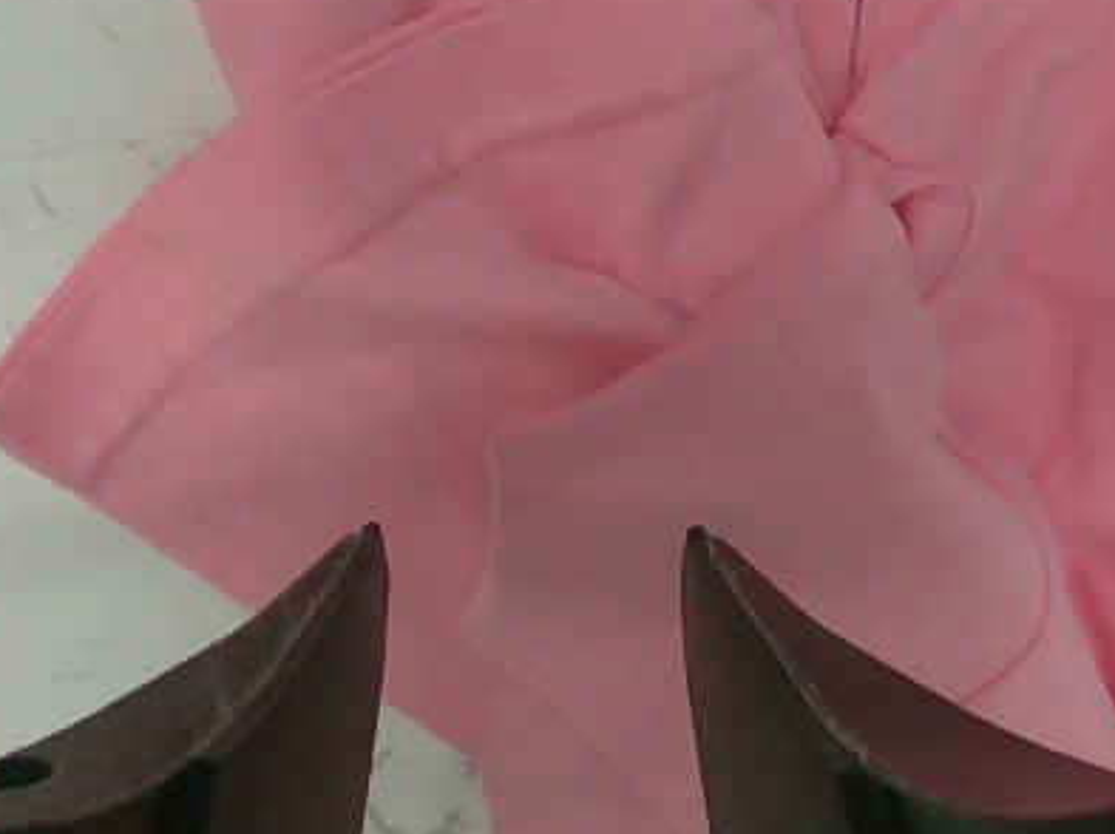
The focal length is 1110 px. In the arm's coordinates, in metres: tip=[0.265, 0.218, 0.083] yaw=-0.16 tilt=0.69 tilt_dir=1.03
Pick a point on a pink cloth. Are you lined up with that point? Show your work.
Pink cloth: pixel (756, 143)
Spot straight below the gripper: (424, 438)
Offset right in the picture: about 0.063 m
Offset up in the picture: about 0.056 m
Picture right, in the arm's axes = (cos(yaw), sin(yaw)) = (cos(-0.16), sin(-0.16)) = (0.987, -0.159)
Picture up, in the arm's axes = (-sin(yaw), cos(yaw)) = (0.159, 0.987)
Move = offset right * picture right + offset up * picture up = 0.063 * (0.987, -0.159) + 0.056 * (0.159, 0.987) = (0.071, 0.045) m
Target = tip + move = (0.265, 0.218) + (0.071, 0.045) = (0.336, 0.263) m
Distance to move = sqrt(0.071^2 + 0.045^2) = 0.084 m
Lined up (within 0.02 m)? 0.084 >= 0.02, so no
